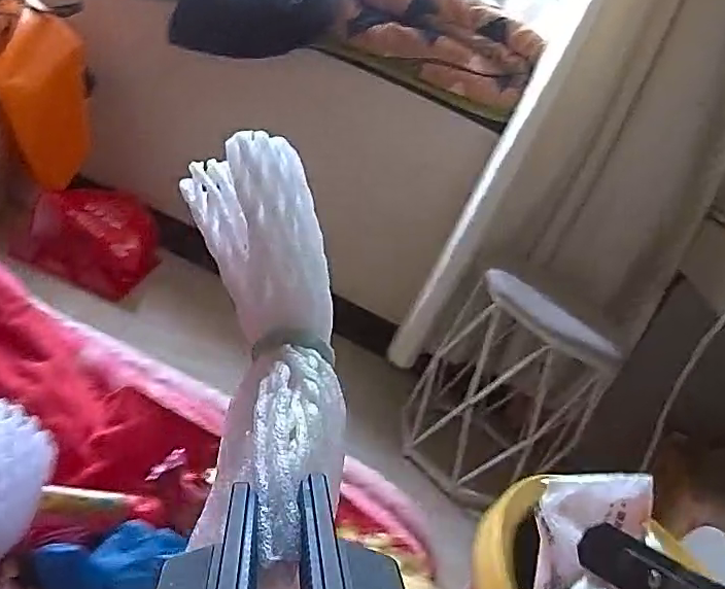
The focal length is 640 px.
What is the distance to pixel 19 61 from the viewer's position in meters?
1.149

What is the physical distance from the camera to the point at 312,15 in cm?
131.7

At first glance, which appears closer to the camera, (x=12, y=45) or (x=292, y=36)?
(x=12, y=45)

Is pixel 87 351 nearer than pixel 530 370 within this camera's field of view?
Yes

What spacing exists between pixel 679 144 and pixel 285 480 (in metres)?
1.372

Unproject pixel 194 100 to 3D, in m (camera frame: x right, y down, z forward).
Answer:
(-0.399, -0.484, 1.469)

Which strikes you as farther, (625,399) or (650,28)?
(625,399)

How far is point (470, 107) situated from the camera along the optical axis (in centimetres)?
137.3

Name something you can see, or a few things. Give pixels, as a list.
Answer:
- band (295,340)

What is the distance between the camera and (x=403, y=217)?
1497 mm

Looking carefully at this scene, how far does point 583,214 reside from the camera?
4.388 ft

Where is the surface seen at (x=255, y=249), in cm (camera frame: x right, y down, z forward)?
(-2.7, -1.2, 16.1)

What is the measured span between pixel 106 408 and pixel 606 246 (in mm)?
1242

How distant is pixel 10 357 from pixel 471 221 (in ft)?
3.326

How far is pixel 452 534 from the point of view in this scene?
3.743 ft

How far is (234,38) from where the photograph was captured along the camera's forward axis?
4.460 feet

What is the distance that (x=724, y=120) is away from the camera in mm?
1197

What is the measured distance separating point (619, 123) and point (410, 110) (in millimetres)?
468
